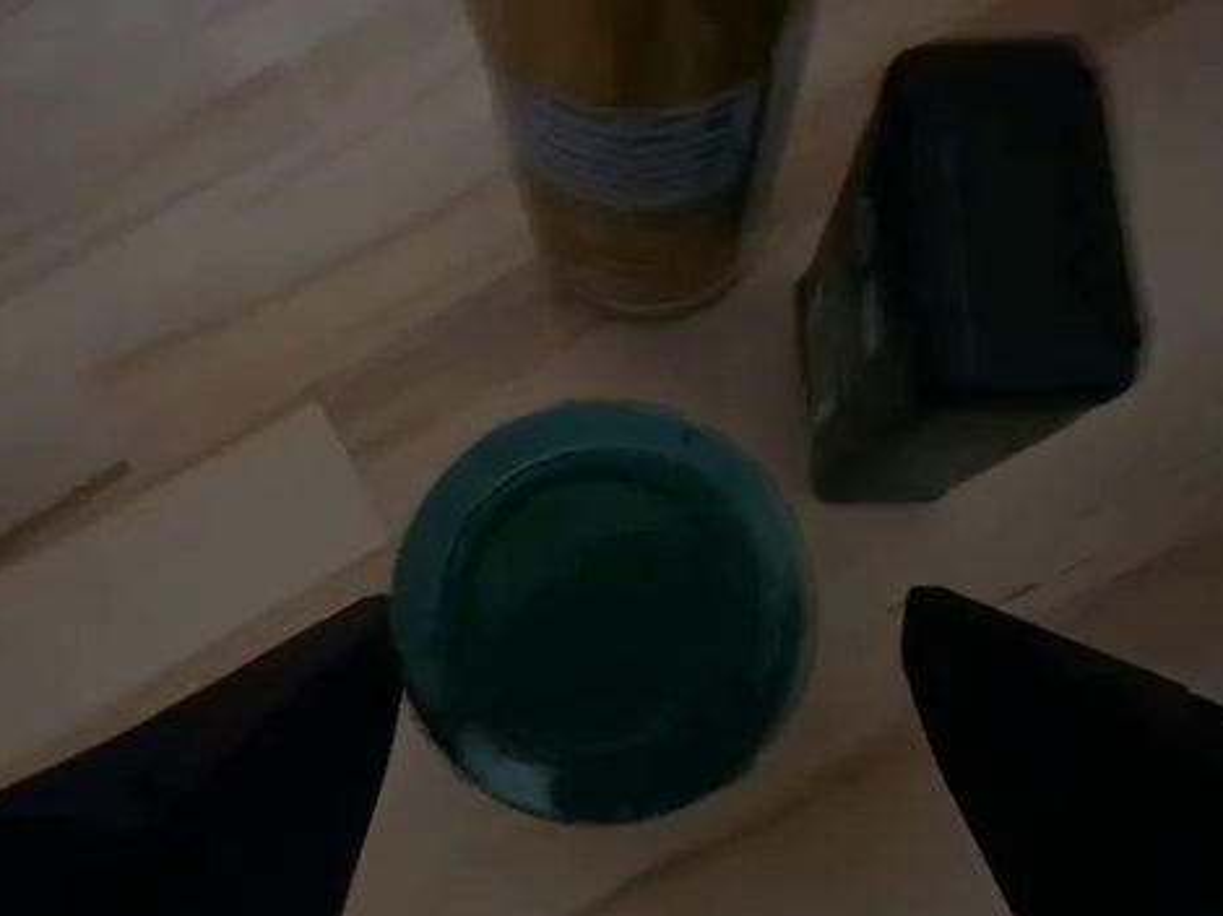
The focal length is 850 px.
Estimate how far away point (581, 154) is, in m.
0.143
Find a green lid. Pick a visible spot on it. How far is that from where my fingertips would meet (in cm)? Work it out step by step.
Where the fingertips would meet: at (659, 623), depth ≈ 11.0 cm
Green lid: at (602, 607), depth ≈ 9.1 cm
Forward = object depth - fingertip depth = 9.1 - 11.0 = -1.9 cm
Right of the fingertips ≈ -0.8 cm
Down from the fingertips ≈ -0.5 cm
Total distance = sqrt(forward^2 + right^2 + down^2) = sqrt((-1.9)^2 + (-0.8)^2 + (-0.5)^2) = 2.1 cm
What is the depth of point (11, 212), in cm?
23.6
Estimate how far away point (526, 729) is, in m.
0.089
